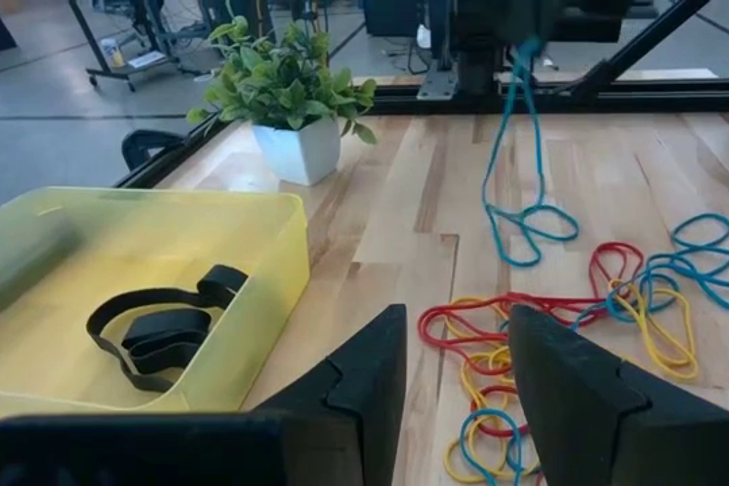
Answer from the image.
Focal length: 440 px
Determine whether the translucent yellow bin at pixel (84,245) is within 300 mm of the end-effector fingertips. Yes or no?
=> no
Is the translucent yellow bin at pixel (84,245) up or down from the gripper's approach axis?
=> down
